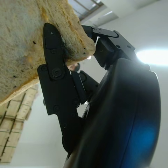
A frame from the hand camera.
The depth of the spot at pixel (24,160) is 320.1 cm.
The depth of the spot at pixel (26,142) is 350.4 cm.
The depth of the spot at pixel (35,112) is 353.8 cm.
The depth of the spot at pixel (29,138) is 352.5 cm.
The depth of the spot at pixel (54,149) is 372.8 cm.
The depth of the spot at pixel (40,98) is 355.3 cm.
